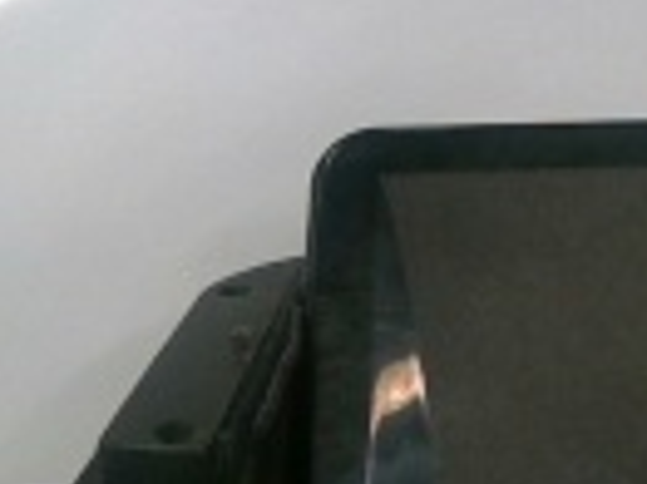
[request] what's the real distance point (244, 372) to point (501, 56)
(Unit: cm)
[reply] ~7.7 cm.
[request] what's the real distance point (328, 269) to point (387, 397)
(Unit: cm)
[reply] ~1.4 cm.
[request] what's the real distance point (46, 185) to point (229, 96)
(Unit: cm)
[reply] ~2.6 cm.
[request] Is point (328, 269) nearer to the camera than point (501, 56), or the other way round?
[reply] Point (328, 269).
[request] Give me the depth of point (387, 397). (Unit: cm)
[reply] ~8.4 cm.
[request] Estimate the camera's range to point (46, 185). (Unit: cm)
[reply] ~14.5 cm.
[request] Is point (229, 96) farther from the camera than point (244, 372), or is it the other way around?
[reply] Point (229, 96).
